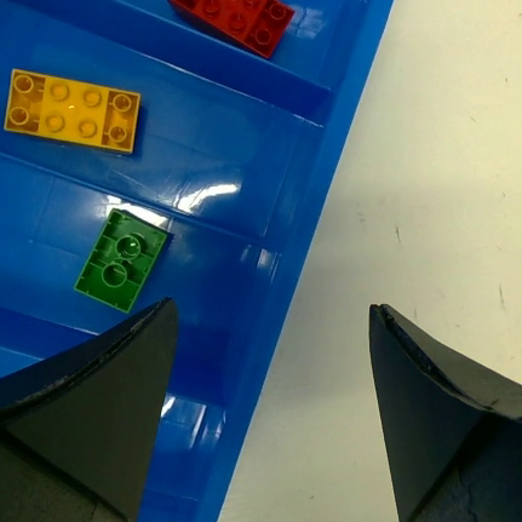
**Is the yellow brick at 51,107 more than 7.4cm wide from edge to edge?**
nope

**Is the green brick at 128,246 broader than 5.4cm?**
nope

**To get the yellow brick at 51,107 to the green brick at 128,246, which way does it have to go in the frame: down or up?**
down

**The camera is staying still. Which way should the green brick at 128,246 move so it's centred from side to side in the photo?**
right

